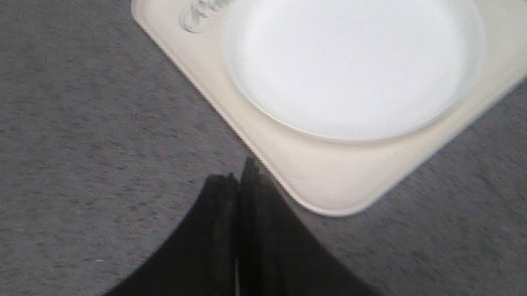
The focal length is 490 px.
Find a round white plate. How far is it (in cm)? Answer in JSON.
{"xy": [354, 42], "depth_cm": 38.0}
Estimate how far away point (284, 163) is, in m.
0.333
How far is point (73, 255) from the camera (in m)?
0.323
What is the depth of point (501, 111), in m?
0.330
